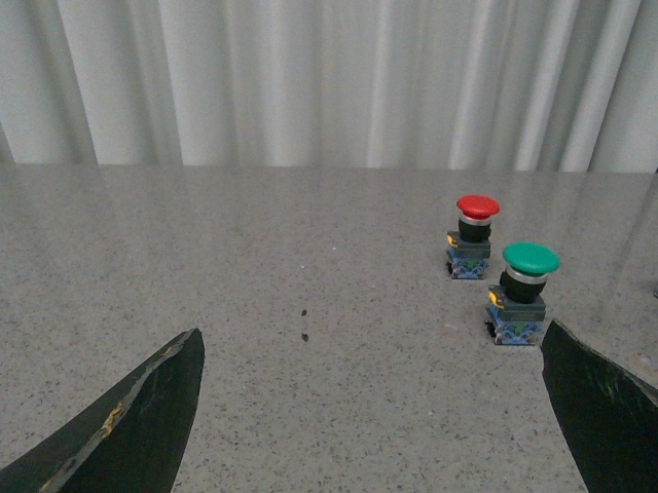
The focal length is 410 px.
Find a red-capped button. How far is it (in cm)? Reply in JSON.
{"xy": [480, 207], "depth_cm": 37.1}
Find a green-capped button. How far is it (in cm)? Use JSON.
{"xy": [533, 259], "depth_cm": 29.3}
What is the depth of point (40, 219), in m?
0.53
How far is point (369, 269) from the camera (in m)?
0.42
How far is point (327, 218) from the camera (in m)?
0.53
